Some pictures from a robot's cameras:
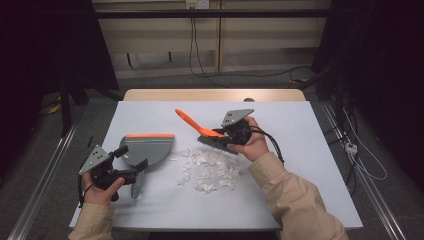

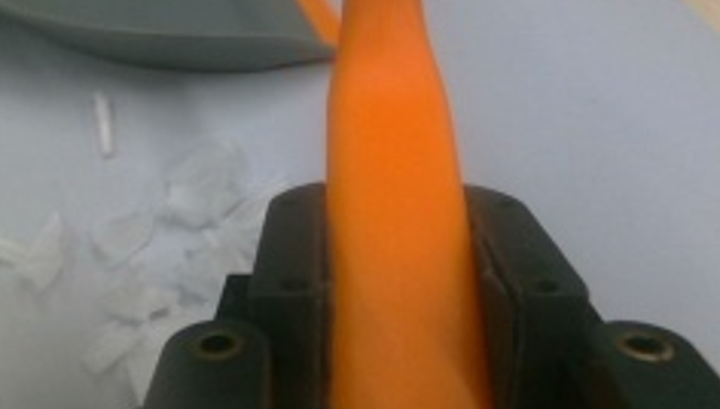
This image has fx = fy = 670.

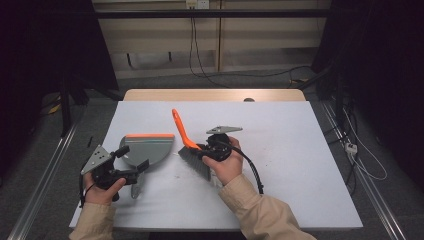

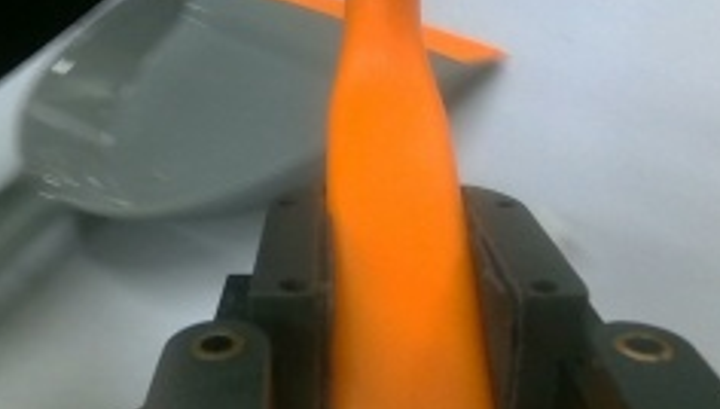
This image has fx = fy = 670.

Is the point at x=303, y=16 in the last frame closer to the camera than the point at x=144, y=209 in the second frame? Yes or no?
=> no
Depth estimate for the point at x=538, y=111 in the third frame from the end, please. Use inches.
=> 10.7
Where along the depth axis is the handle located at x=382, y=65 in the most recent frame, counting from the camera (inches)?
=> 4.0
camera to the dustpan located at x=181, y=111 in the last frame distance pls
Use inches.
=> 11.3
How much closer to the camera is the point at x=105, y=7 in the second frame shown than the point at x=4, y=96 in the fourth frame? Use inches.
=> 3.1
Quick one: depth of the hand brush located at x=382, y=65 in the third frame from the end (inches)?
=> 3.7
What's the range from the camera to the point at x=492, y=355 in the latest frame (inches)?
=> 3.2
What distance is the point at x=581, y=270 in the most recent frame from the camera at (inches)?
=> 7.3
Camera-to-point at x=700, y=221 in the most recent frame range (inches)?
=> 7.2
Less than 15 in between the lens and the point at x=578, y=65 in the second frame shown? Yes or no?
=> yes
